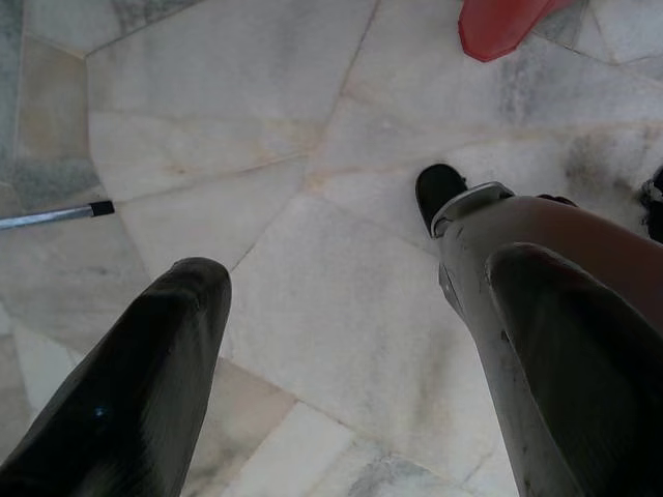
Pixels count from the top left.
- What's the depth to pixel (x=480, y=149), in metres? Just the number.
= 0.576
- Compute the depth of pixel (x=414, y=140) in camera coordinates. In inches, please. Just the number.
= 23.0
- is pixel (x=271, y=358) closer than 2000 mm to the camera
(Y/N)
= Y
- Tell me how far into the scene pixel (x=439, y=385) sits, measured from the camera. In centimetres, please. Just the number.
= 63.9
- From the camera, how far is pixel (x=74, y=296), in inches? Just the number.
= 28.7
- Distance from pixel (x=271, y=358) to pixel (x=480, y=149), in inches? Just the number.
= 17.7
